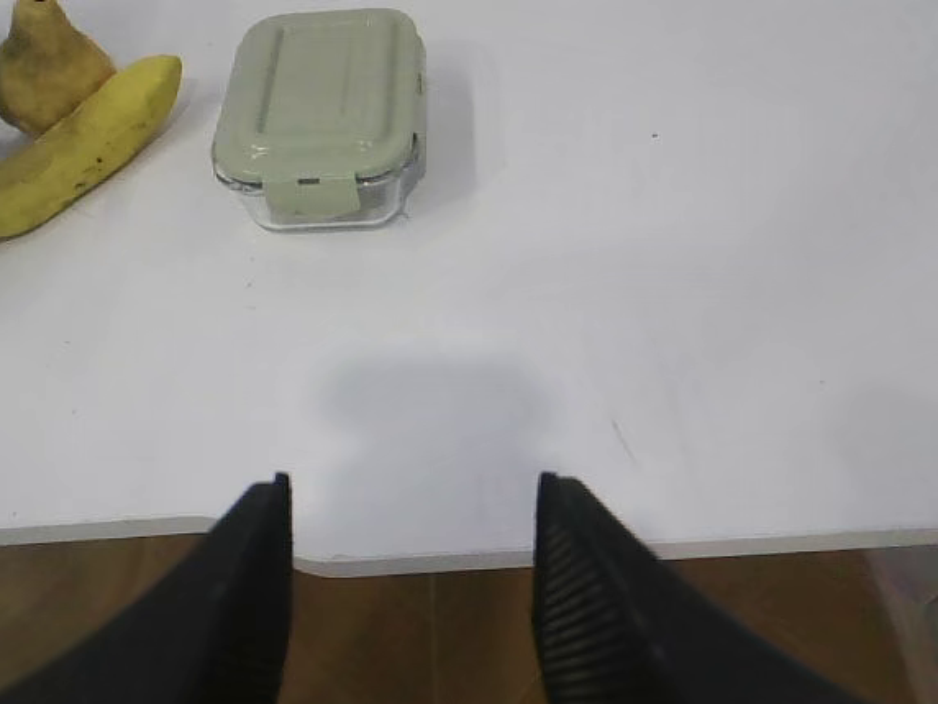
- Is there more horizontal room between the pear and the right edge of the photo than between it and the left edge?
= yes
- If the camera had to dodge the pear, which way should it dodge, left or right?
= right
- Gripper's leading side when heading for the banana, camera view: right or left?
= left
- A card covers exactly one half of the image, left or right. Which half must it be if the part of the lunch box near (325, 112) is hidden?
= left
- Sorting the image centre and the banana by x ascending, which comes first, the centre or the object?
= the object
